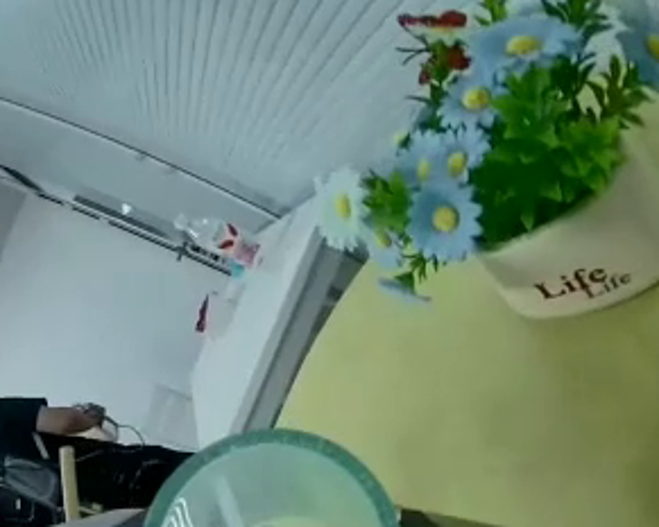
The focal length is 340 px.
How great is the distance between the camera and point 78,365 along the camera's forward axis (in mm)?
2343

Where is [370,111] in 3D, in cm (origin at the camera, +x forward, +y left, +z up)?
(51.0, -6.2, 22.6)

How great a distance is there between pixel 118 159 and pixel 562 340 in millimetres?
1180

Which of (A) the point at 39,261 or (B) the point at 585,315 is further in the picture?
(A) the point at 39,261

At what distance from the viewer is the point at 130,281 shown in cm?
259.3

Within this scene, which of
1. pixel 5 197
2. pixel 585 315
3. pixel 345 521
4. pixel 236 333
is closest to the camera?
pixel 345 521

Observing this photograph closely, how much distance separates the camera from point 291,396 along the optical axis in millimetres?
508

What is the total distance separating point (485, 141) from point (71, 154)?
1.385m

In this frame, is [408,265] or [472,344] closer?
[408,265]

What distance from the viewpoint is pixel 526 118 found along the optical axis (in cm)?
13.3

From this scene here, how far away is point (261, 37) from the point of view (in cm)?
43.0

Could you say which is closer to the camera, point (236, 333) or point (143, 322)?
point (236, 333)

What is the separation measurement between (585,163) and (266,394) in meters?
0.571

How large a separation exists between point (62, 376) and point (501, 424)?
127.98 inches

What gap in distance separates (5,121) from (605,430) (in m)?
1.543

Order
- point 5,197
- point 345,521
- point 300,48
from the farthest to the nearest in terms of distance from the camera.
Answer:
point 5,197, point 300,48, point 345,521

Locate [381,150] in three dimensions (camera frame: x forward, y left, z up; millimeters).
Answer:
(588, -88, 193)

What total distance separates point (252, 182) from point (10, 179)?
2.249 m

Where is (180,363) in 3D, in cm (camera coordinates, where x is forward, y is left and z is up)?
(271.5, 131.2, -84.0)

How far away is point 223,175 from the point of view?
907mm

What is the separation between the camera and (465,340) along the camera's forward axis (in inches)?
10.97

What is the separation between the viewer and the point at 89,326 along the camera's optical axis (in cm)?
242.2

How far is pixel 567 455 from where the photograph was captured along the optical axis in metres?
0.160
